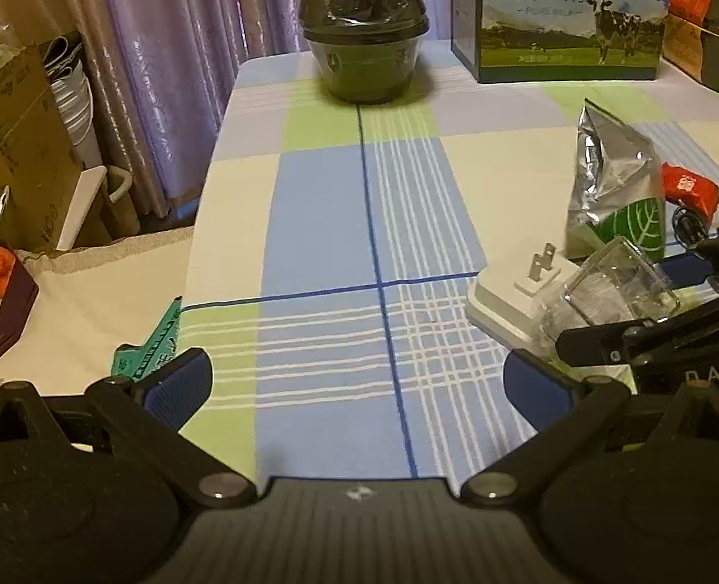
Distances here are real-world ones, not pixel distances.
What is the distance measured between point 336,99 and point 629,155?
0.31 meters

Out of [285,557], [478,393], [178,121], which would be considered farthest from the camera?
[178,121]

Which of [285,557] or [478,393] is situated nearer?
[285,557]

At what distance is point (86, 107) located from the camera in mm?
1091

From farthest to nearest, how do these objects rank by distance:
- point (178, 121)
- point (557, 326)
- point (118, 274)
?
point (178, 121)
point (118, 274)
point (557, 326)

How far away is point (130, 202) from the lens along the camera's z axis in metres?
1.37

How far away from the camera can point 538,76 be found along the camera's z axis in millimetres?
475

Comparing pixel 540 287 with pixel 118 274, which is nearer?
pixel 540 287

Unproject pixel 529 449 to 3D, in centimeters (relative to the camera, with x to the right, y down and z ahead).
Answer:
(2.9, 2.7, 7.2)

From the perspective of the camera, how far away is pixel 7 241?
74.3cm

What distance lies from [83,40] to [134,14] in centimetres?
18.3

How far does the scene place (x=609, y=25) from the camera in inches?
16.70

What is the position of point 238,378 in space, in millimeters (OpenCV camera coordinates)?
(-67, 49, 249)

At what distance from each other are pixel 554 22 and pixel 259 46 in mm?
1035

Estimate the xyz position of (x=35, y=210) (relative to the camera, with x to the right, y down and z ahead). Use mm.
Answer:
(-685, -152, 789)

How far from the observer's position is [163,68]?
1240mm

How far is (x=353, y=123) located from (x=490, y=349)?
0.28m

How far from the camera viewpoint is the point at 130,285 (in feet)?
2.28

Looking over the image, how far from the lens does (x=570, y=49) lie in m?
0.45

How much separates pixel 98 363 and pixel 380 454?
0.54 m

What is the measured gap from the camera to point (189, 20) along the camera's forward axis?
1147 mm

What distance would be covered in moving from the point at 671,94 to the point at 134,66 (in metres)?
1.42
